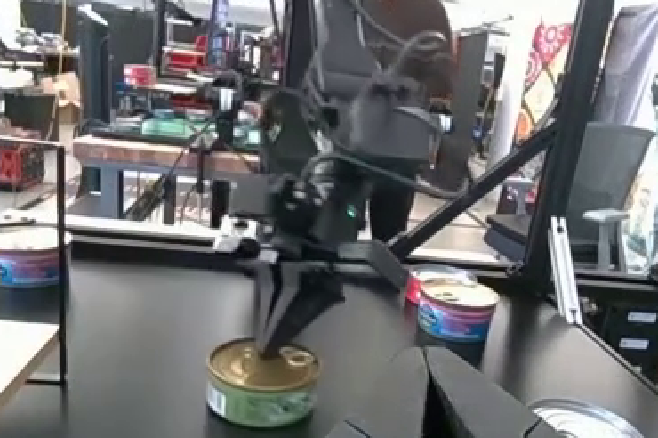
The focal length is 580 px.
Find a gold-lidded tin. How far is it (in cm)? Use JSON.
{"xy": [262, 389], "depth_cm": 43.4}
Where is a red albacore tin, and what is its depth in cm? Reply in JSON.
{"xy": [456, 273], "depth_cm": 75.6}
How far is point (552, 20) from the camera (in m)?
4.184
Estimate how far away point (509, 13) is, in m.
4.281
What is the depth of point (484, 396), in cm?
8.2
